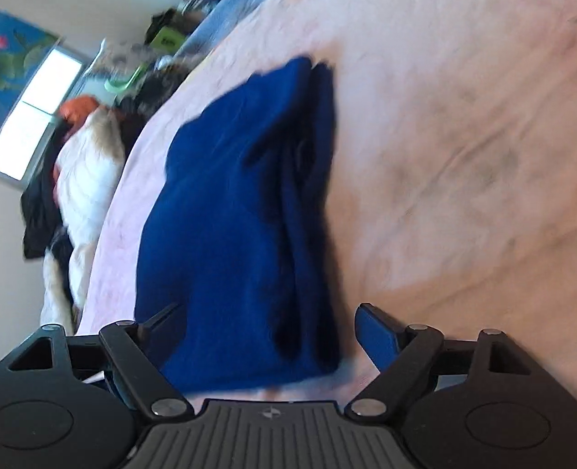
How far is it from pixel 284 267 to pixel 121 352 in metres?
0.097

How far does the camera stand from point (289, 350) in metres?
0.142

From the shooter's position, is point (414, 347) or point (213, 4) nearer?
point (414, 347)

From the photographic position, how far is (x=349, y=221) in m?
0.175

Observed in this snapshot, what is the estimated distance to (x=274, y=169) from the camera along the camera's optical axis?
19.7 cm

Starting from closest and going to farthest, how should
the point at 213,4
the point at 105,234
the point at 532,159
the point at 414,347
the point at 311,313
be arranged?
the point at 414,347 < the point at 532,159 < the point at 311,313 < the point at 105,234 < the point at 213,4

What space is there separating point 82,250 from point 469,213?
0.873 m

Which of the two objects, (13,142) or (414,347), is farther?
(13,142)

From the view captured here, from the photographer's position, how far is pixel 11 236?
1600 mm

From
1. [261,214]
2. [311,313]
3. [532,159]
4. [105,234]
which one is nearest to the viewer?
[532,159]

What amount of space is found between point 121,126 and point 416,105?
0.812 m

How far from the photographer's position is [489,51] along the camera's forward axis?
13.2 cm

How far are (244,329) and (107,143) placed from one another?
0.694m

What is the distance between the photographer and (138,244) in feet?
1.429

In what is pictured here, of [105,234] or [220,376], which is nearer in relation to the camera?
[220,376]

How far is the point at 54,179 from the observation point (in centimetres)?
86.8

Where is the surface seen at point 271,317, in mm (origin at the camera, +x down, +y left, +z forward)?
(37, 7, 146)

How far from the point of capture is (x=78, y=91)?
1.966 meters

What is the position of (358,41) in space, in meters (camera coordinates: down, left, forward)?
(-0.142, -0.054, 0.219)

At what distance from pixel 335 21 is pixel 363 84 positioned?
10.4 cm

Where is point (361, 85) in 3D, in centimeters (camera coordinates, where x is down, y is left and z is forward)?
(-9.6, -4.8, 20.2)

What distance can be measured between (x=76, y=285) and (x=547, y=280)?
0.928 metres

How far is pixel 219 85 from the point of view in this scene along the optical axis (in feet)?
1.329
